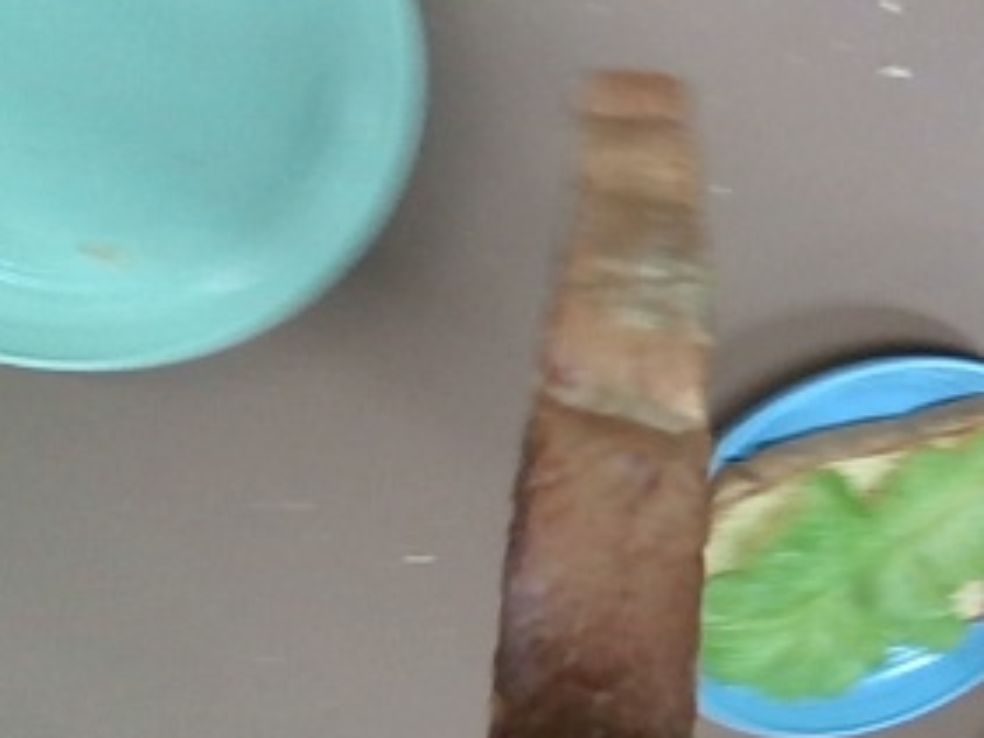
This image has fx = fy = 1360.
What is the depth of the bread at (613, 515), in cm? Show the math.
Physical size ≈ 1.8 cm
Opposite edges: (513, 511), (705, 520)
Size in the image = √((705 − 513)² + (520 − 511)²) = 192 px
Distance = focal length × physical size / size in the image = 1360 × 1.8 / 192 = 12.8 cm
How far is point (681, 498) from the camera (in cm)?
12.8
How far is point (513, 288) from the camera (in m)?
0.493
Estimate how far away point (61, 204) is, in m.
0.432
